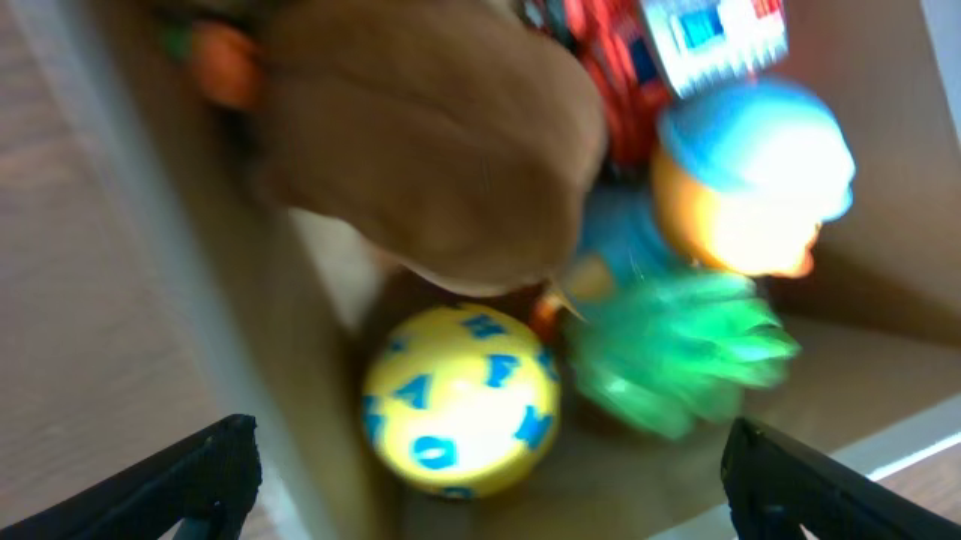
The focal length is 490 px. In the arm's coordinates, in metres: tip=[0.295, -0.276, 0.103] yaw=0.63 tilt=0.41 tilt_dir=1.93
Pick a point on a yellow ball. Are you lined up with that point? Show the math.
Yellow ball: pixel (461, 389)
Going straight down, the gripper lands at: (459, 371)
Error right in the image ~ 0.001 m
Error up in the image ~ -0.004 m
Image right, in the arm's axes = (cos(yaw), sin(yaw)) = (cos(0.63), sin(0.63)) = (0.808, 0.589)
Image up, in the arm's axes = (-sin(yaw), cos(yaw)) = (-0.589, 0.808)
Move = error right * image right + error up * image up = 0.001 * (0.808, 0.589) + (-0.004) * (-0.589, 0.808) = (0.003, -0.003) m
Target = tip + move = (0.295, -0.276) + (0.003, -0.003) = (0.298, -0.279) m
Distance to move = sqrt(0.003**2 + (-0.003)**2) = 0.004 m
Lined up (within 0.02 m)? 0.004 < 0.02, so yes
